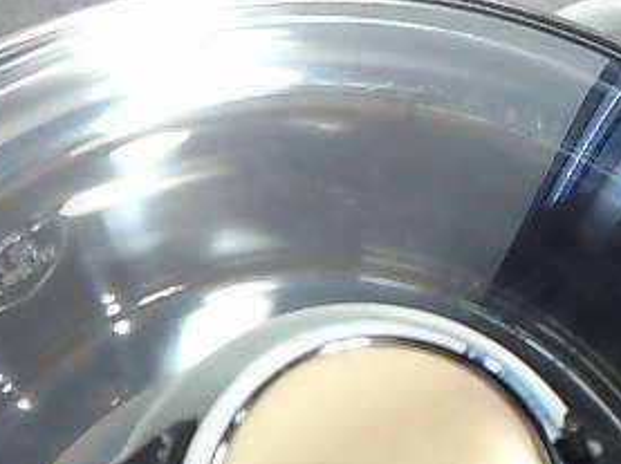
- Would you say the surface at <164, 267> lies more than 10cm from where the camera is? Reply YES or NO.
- YES
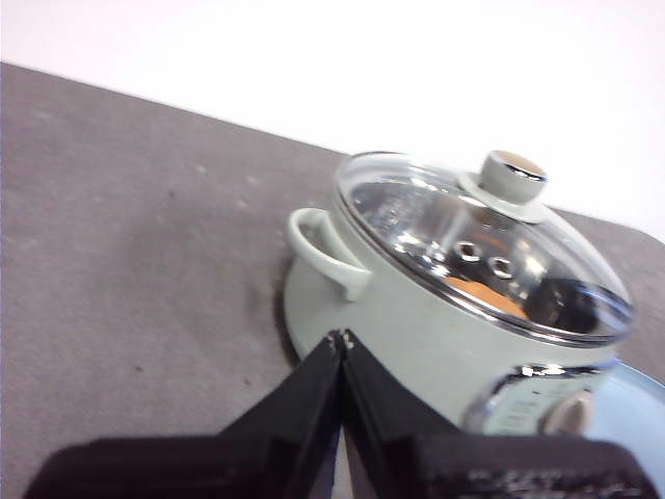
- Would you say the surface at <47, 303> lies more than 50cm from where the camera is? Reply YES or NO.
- NO
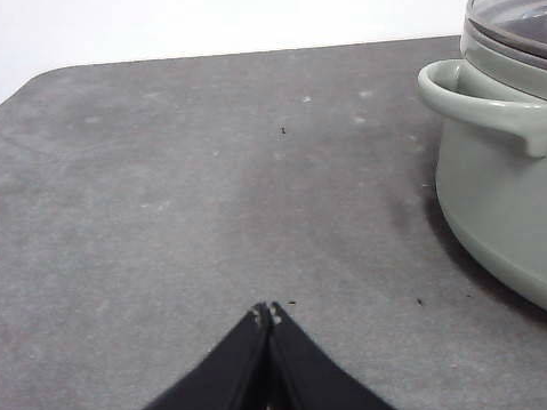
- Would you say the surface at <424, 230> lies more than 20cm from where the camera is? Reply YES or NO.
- YES
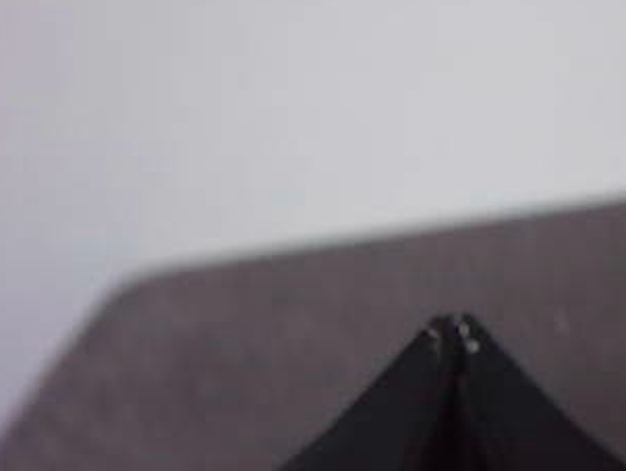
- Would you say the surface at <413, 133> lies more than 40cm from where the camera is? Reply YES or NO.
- YES
